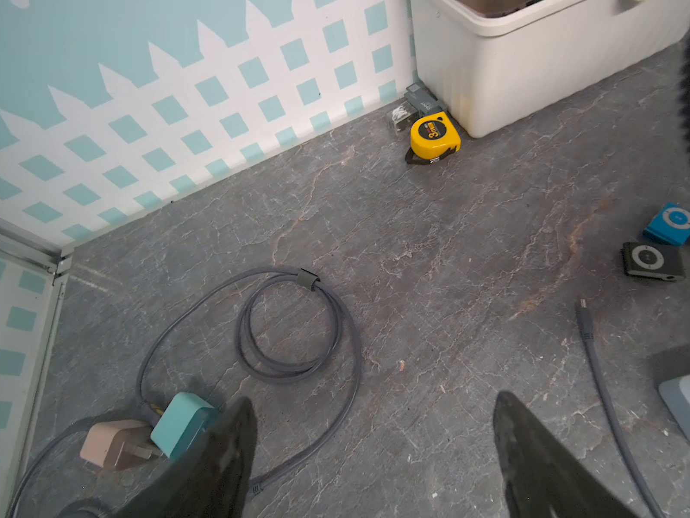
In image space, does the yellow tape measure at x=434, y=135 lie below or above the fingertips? In the picture, the yellow tape measure at x=434, y=135 is above the fingertips.
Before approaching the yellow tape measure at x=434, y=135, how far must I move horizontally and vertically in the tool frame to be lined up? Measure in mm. Move the gripper 78 mm right and 46 mm up.
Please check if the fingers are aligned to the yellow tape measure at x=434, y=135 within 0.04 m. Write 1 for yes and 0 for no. 0
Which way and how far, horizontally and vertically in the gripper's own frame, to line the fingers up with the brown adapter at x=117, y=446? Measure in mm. The alignment correction needed for the brown adapter at x=117, y=446 in the end effector's frame is 215 mm left and 161 mm down.
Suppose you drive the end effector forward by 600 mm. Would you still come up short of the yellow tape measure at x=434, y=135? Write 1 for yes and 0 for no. 0
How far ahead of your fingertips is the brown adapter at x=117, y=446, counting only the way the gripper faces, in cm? 8.6 cm in the pointing direction.
